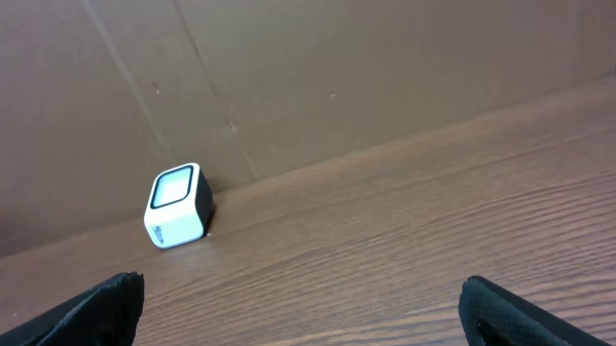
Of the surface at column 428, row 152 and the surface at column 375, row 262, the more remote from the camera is the surface at column 428, row 152.
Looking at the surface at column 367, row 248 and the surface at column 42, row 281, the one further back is the surface at column 42, row 281.
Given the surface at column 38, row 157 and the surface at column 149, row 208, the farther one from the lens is the surface at column 38, row 157.
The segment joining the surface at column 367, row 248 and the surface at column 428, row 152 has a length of 0.229 m.
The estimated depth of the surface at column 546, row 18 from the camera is 0.529 m.
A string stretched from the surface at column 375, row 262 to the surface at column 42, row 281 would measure 0.586 m.
